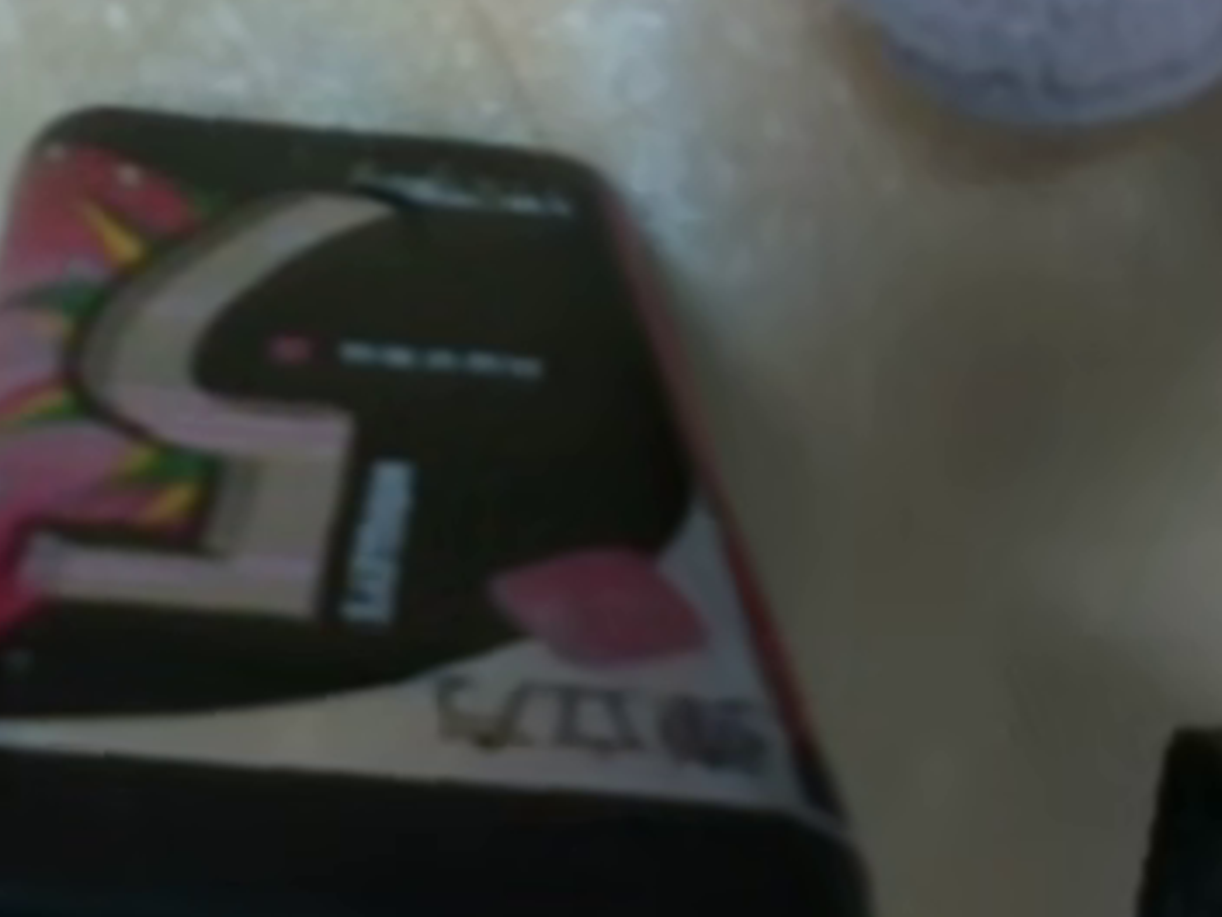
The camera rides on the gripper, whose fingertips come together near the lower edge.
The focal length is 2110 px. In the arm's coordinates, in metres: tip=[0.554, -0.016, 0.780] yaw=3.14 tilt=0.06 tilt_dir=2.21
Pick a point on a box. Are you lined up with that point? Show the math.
Box: pixel (348, 672)
Spot straight below the gripper: (330, 509)
Offset right in the image ≈ -0.003 m
Offset up in the image ≈ 0.028 m (measured parallel to the ground, though from here the point appears below the landing spot)
Image right, in the arm's axes = (cos(yaw), sin(yaw)) = (cos(3.14), sin(3.14)) = (-1.000, 0.002)
Image up, in the arm's axes = (-sin(yaw), cos(yaw)) = (-0.002, -1.000)
Move = offset right * image right + offset up * image up = -0.003 * (-1.000, 0.002) + 0.028 * (-0.002, -1.000) = (0.003, -0.028) m
Goal = tip + move = (0.554, -0.016) + (0.003, -0.028) = (0.557, -0.044) m
Length of the move = sqrt(0.003^2 + (-0.028)^2) = 0.028 m
Lined up (within 0.02 m)? 0.028 >= 0.02, so no
